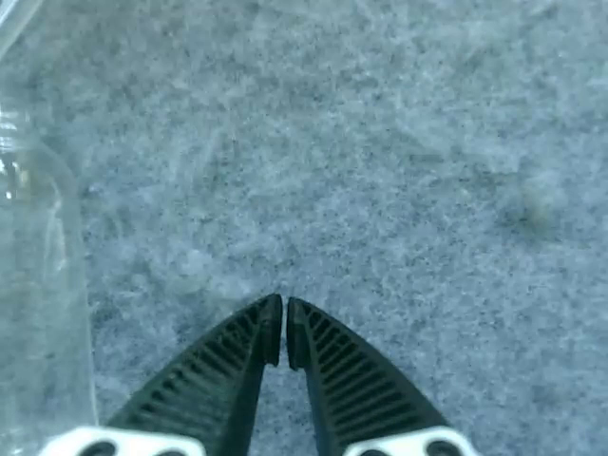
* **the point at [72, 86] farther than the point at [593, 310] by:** 22 mm.
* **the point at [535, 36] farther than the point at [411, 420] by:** 64 mm.
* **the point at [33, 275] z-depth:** 146 mm.
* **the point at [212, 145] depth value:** 149 mm.
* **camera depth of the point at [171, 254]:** 144 mm.
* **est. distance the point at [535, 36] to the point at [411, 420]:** 134 mm.
